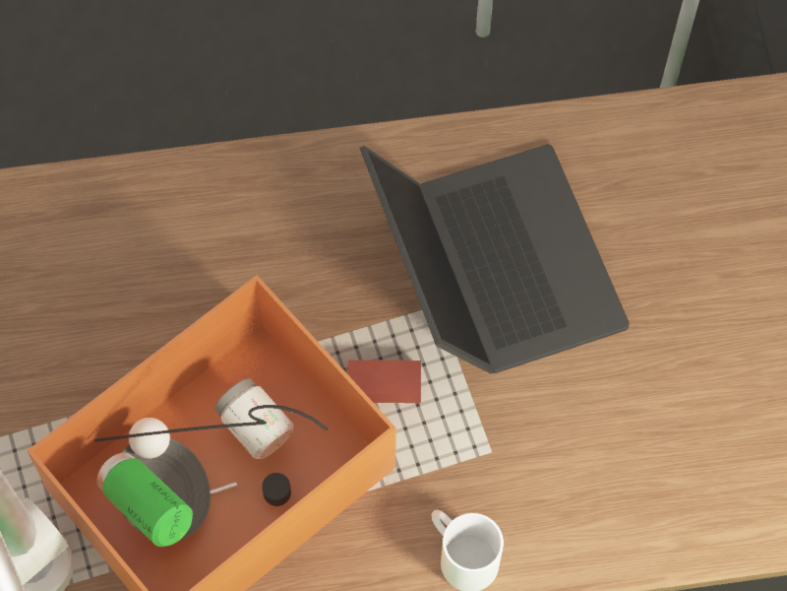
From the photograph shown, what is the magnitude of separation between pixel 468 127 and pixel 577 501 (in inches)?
24.55

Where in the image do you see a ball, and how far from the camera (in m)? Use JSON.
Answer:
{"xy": [149, 442], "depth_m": 2.685}

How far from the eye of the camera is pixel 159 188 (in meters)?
2.98

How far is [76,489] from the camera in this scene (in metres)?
2.78

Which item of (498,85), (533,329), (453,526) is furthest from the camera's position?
(498,85)

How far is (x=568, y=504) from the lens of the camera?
278.1 centimetres

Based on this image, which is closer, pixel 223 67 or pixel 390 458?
pixel 390 458

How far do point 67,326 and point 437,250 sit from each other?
0.56 meters

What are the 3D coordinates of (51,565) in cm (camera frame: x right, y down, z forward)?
(-47.4, 37.4, 270.0)

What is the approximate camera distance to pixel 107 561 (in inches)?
107.01

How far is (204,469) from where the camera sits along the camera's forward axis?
278.1 centimetres

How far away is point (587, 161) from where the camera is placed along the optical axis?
3004 mm

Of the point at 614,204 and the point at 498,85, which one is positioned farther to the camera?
the point at 498,85

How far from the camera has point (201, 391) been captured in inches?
111.93

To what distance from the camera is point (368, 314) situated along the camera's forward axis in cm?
289.8

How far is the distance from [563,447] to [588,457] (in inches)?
1.55

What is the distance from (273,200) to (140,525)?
611 mm

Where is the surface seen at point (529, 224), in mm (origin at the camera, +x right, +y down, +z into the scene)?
(206, -108, 2946)
